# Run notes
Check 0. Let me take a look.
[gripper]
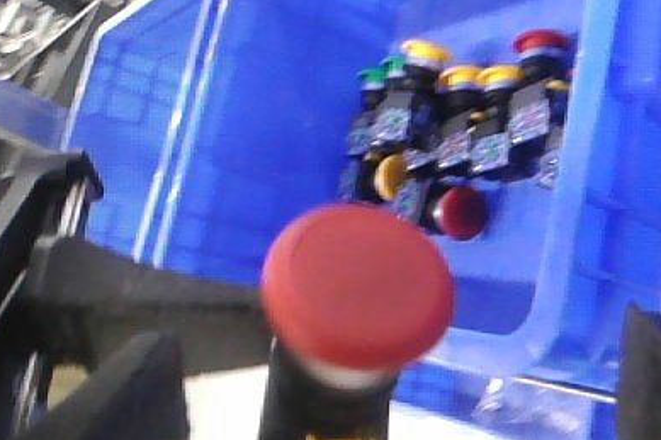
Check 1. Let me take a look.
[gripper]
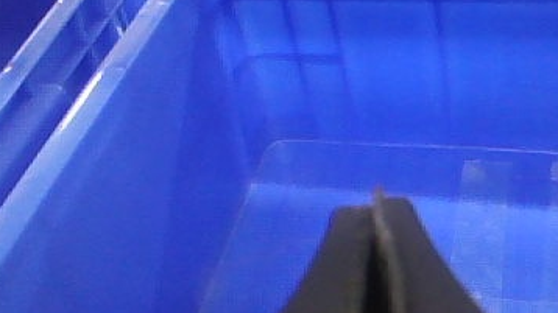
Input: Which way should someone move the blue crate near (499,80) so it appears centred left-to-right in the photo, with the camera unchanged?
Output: left
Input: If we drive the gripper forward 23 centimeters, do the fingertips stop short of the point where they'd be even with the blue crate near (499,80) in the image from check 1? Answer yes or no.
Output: yes
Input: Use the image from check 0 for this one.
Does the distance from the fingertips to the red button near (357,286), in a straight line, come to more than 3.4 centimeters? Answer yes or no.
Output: yes
